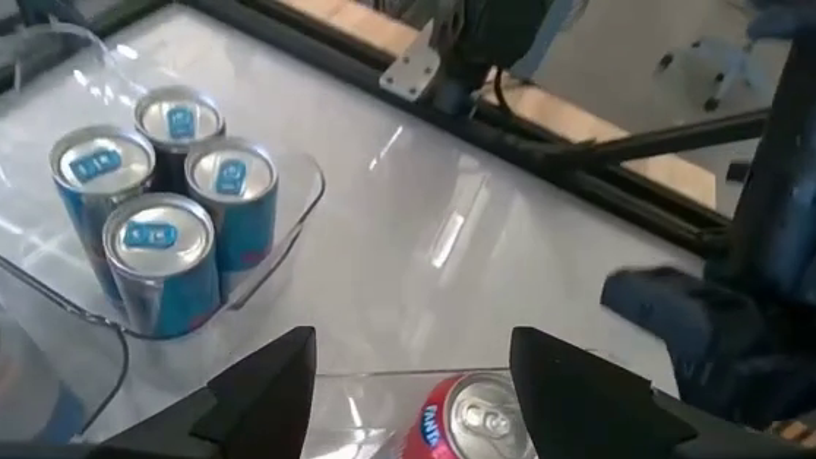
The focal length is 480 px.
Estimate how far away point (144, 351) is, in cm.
33.9
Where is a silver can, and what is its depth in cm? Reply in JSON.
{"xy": [177, 117], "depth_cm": 25.1}
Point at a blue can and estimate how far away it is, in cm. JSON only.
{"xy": [233, 180], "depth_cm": 24.0}
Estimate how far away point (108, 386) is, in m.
0.321
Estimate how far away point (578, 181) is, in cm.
55.8
